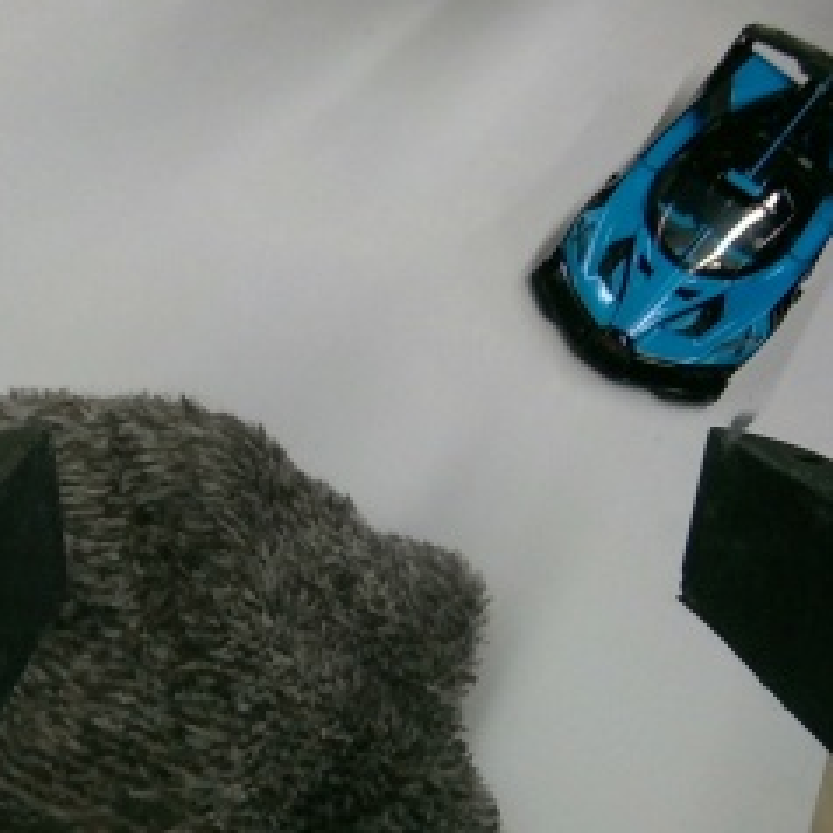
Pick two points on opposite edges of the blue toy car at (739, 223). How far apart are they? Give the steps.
Real size ≈ 6.3 cm
Endpoints: (644, 150), (805, 274)
Apparent size = √((805 − 644)² + (274 − 150)²) = 203 px
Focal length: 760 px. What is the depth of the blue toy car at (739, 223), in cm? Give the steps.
Depth = focal length × real size / apparent size = 760 × 6.3 / 203 = 23.6 cm
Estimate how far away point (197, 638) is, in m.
0.125
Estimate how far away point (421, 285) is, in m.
0.242
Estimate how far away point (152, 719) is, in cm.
12.3
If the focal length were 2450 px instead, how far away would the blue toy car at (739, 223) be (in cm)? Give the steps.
Depth = focal length × real size / apparent size = 2450 × 6.3 / 203 = 76.0 cm
